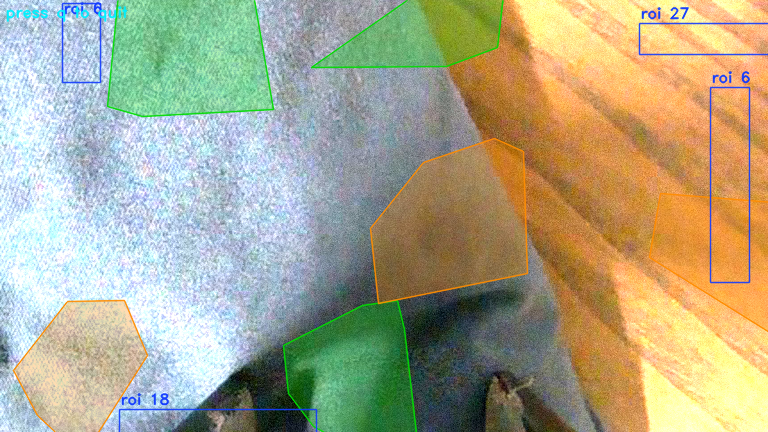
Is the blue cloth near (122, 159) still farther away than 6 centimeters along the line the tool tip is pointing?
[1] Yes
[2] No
2
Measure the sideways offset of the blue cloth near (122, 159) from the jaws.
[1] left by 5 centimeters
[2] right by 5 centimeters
1
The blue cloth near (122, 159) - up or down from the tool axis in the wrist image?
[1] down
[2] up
2
